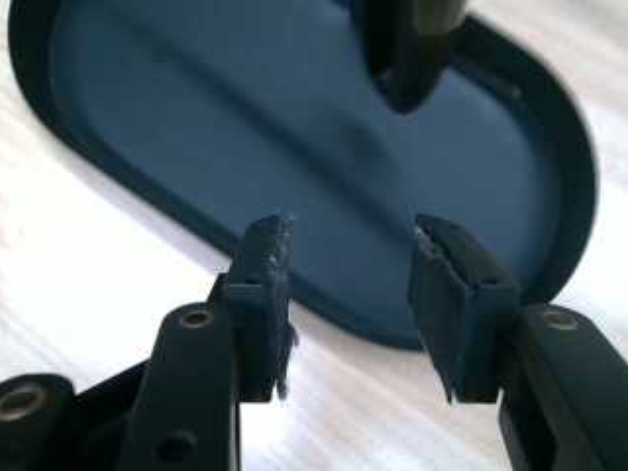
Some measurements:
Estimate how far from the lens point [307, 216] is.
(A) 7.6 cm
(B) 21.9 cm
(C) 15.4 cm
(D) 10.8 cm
B
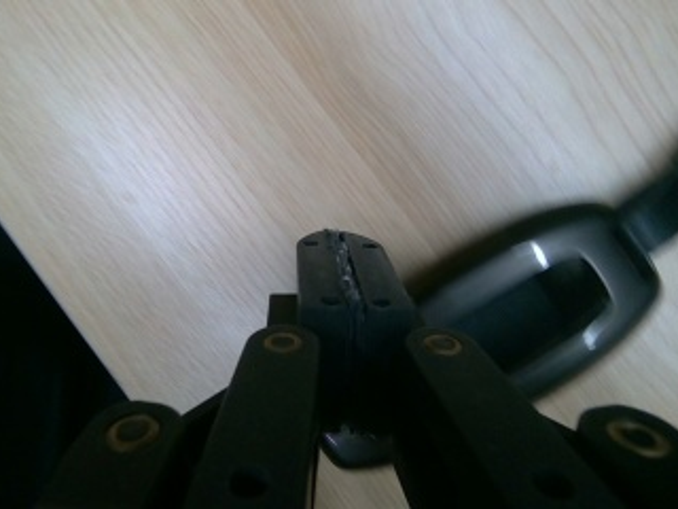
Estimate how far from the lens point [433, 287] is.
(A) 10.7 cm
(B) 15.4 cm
A
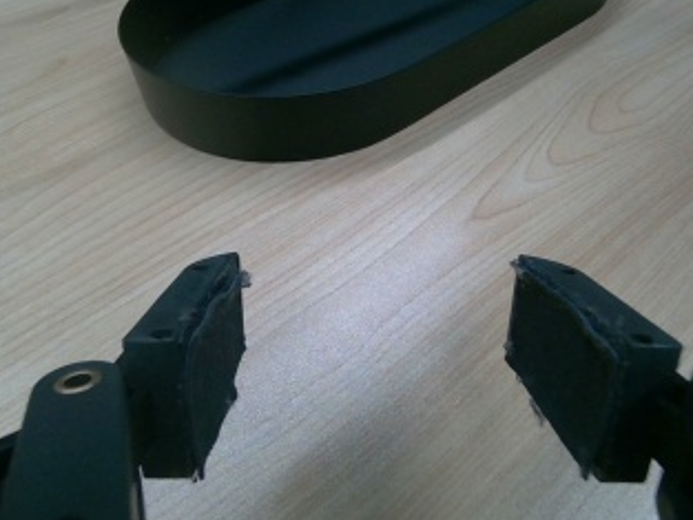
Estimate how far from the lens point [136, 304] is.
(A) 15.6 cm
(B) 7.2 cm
A
